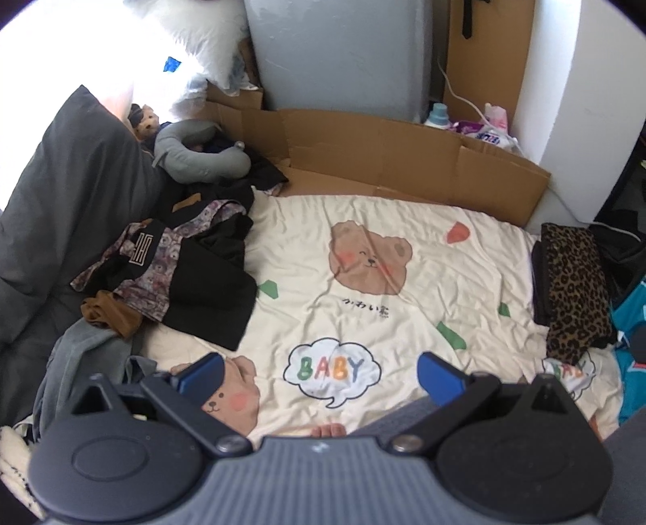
depth of pixel [85, 300]
A) 7 in
B) 22 in
C) 12 in
D) 4 in
B
Is it the case that pixel [386, 88] lies farther from the camera than pixel [468, 355]?
A) Yes
B) No
A
Give an estimate of the distance between pixel [85, 300] and pixel [454, 103].
A) 211 in
B) 46 in
C) 98 in
B
I'm trying to tell which is farther from the camera, pixel [550, 230] or pixel [108, 487].
A) pixel [550, 230]
B) pixel [108, 487]
A
Pixel [550, 230] is how far from pixel [108, 487]?
A) 68 in
B) 48 in
C) 34 in
D) 97 in
C
Looking at this photo, what's the depth of pixel [454, 103]?
A) 29 in
B) 7 in
C) 18 in
D) 11 in
A
the depth at pixel [428, 59]?
A) 53 in
B) 24 in
B
